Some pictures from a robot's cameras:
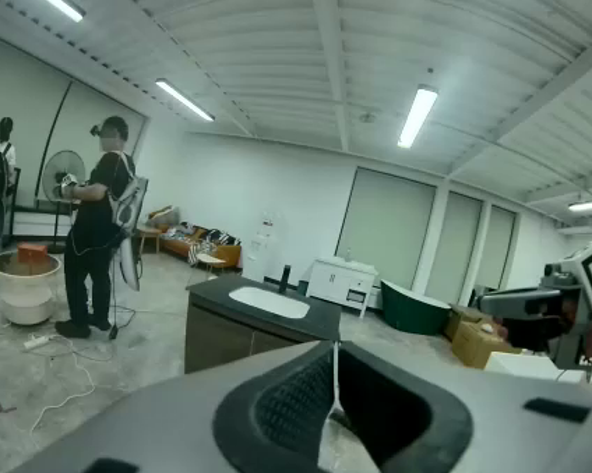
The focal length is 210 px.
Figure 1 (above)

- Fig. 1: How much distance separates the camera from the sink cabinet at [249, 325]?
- Roughly 3.2 ft.
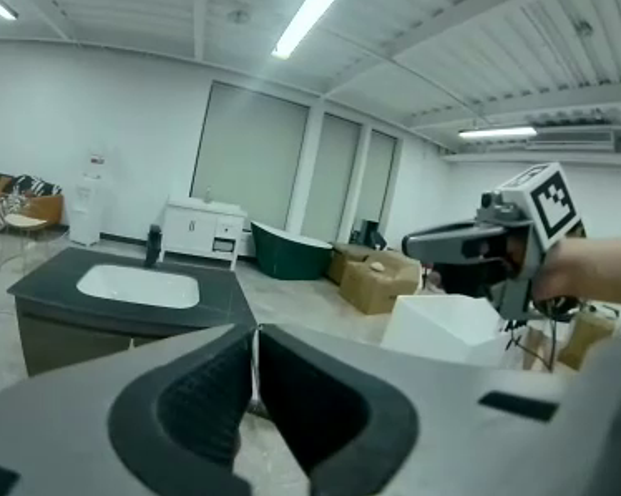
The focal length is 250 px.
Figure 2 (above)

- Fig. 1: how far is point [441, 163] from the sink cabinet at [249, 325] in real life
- Roughly 12.4 ft.
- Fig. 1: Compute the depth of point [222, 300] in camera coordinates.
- Roughly 3.4 ft.
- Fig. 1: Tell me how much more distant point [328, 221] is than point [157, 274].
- Roughly 2.7 ft.
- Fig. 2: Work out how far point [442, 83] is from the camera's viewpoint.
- Roughly 8.7 ft.
